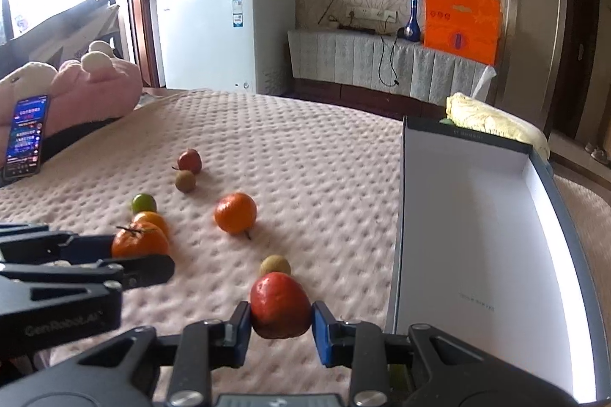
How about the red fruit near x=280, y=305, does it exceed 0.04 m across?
Nope.

